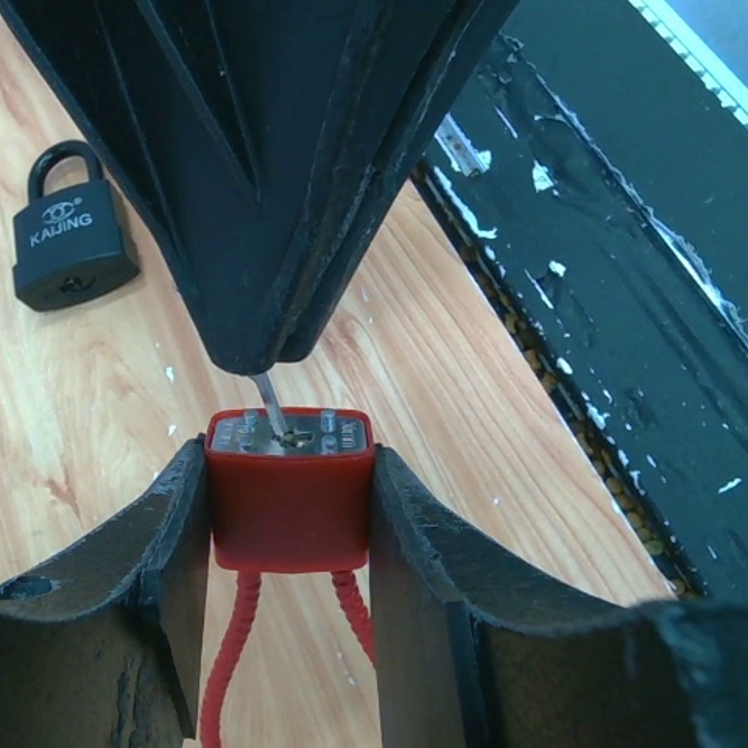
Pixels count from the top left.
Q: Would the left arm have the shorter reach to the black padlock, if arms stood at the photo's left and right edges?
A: Yes.
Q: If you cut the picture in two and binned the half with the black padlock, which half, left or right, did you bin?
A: Left.
